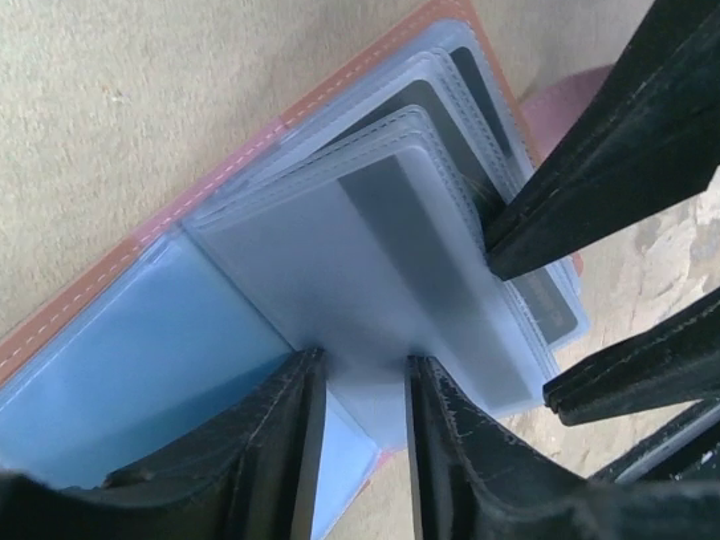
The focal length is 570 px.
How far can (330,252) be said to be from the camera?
12.9 centimetres

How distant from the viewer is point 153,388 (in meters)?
0.137

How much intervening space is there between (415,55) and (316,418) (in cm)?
8.8

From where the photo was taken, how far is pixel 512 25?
158 millimetres

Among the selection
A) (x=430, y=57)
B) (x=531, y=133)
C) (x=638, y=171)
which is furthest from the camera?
(x=531, y=133)

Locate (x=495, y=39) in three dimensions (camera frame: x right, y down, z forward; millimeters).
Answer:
(38, -64, 156)

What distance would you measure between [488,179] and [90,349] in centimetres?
9.8

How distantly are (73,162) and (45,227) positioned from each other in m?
0.014

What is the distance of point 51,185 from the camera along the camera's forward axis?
0.381 ft

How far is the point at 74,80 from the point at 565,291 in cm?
12.3

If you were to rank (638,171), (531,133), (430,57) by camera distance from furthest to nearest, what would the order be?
(531,133)
(430,57)
(638,171)

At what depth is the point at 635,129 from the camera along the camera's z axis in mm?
102

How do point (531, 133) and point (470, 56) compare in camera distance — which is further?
point (531, 133)

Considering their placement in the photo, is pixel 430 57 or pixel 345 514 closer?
pixel 430 57

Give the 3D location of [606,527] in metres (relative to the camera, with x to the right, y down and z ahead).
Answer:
(0.014, 0.014, 0.031)

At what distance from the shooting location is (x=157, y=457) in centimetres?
8.2

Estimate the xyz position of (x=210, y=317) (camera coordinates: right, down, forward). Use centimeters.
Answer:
(-3.6, 1.1, 13.9)

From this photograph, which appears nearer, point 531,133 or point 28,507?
point 28,507

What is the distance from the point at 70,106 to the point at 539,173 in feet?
0.308

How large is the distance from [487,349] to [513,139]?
5.6 cm

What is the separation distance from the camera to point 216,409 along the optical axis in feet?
0.481

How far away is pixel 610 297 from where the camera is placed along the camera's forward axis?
0.215 metres

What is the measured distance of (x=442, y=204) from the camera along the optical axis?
0.392 feet
